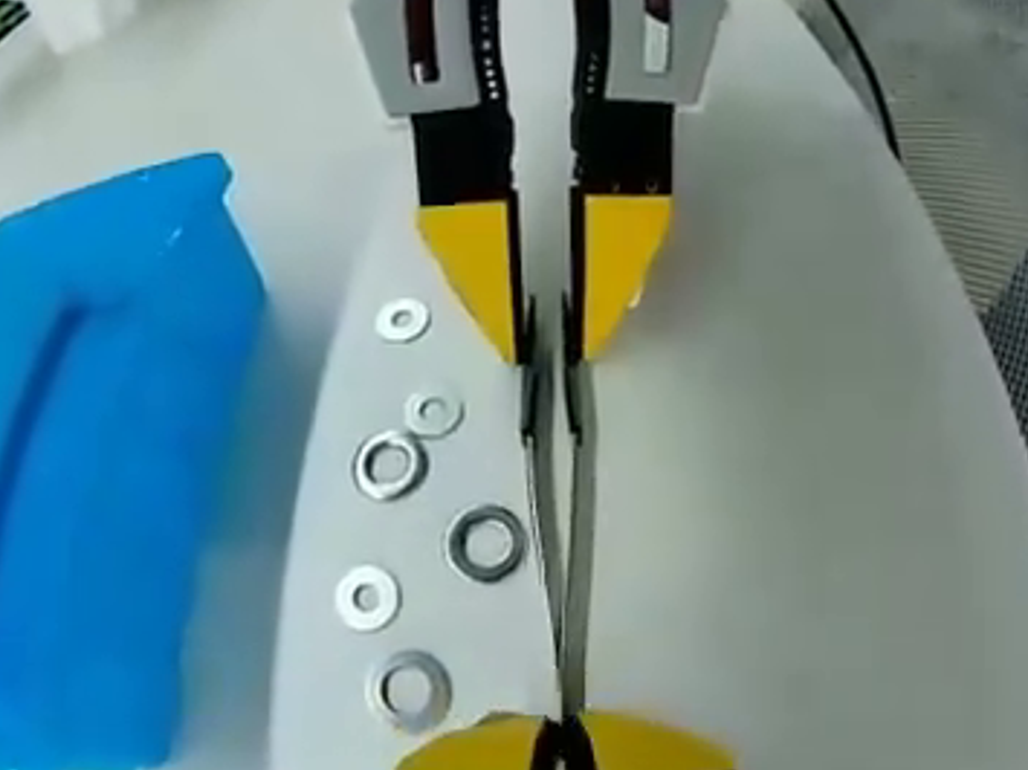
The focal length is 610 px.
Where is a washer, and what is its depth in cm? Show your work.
Pixel: (485, 568)
Edge pixels: (458, 570), (513, 515)
Size in the image = sqrt((513 - 458)^2 + (570 - 515)^2) = 78 px
Real size ≈ 1.9 cm
Depth = focal length * real size / size in the image = 610 * 1.9 / 78 = 14.9 cm
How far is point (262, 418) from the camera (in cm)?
16.1
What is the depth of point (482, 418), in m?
0.160
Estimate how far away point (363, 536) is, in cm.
14.5
